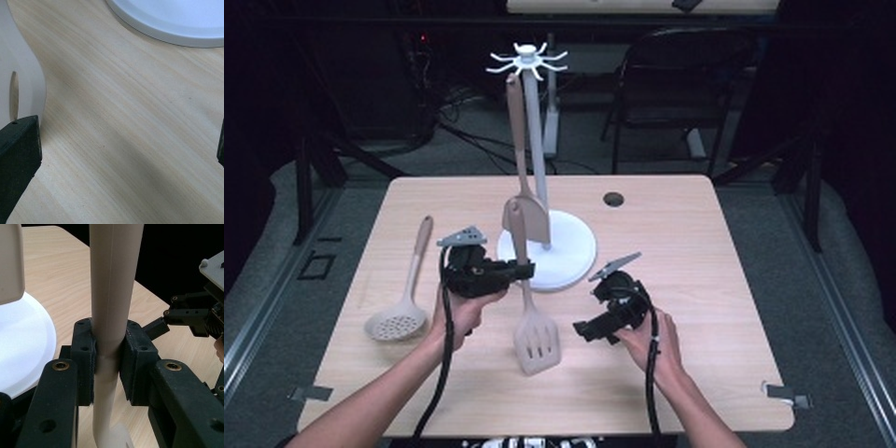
Please estimate how far point (75, 261) lies from the slotted spatula located at (113, 294).
A) 0.293 meters
B) 0.196 meters
C) 0.438 meters
C) 0.438 meters
Point (180, 338) vs point (66, 343): how much deeper into the scene is the first?
A) 1.573 meters
B) 0.723 meters
C) 0.153 meters
D) 0.332 meters
C) 0.153 meters
Which is the far one, point (195, 295) or the slotted spatula located at (113, 294)?
A) point (195, 295)
B) the slotted spatula located at (113, 294)
A) point (195, 295)
What's the distance from my viewpoint to point (140, 370)?
A) 0.085 meters
B) 0.039 meters
A) 0.085 meters
Please report the distance between the lens and point (78, 308).
A) 0.084 meters
B) 0.137 meters
C) 0.360 meters
D) 0.222 meters
C) 0.360 meters
Checking: how far is point (34, 274) from my camera right now?
A) 0.369 meters
B) 0.222 meters
A) 0.369 meters
